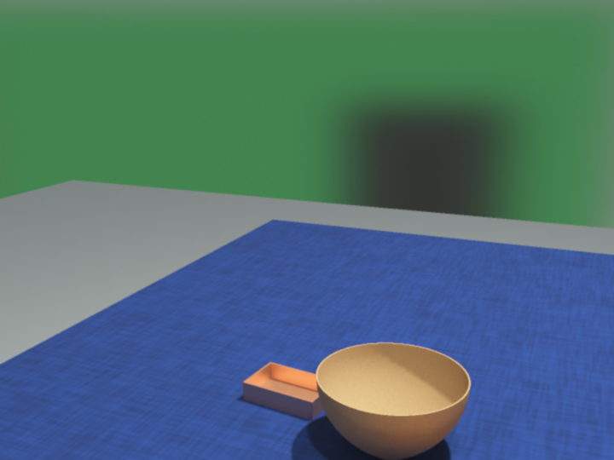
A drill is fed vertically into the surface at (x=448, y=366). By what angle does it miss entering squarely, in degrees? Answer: about 84°
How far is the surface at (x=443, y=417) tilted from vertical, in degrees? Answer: about 6°
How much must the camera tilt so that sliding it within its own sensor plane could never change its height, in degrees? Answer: about 75°
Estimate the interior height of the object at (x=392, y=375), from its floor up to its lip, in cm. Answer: about 7.0 centimeters
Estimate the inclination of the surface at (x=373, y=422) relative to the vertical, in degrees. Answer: about 7°
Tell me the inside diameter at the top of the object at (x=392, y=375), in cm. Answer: about 13.9 centimeters
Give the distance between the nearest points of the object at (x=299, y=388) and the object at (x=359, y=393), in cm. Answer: about 3.0 centimeters
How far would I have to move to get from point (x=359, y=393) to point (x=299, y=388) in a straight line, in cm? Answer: about 8.9 centimeters
